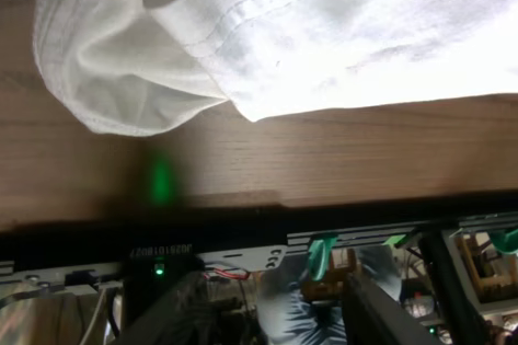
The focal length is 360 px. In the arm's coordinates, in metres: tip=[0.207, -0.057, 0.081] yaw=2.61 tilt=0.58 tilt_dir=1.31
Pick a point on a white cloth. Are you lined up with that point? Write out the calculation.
White cloth: pixel (267, 64)
Going straight down, the gripper lands at: (246, 117)
Error right in the picture ≈ 0.008 m
Error up in the picture ≈ 0.024 m
Picture right, in the arm's axes = (cos(yaw), sin(yaw)) = (cos(2.61), sin(2.61)) = (-0.862, 0.507)
Picture up, in the arm's axes = (-sin(yaw), cos(yaw)) = (-0.507, -0.862)
Move = error right · picture right + error up · picture up = 0.008 · (-0.862, 0.507) + 0.024 · (-0.507, -0.862) = (-0.019, -0.017) m
Goal = tip + move = (0.207, -0.057) + (-0.019, -0.017) = (0.188, -0.074) m
Distance to move = √((-0.019)² + (-0.017)²) = 0.025 m
Lined up (within 0.02 m)? 0.025 ≥ 0.02, so no
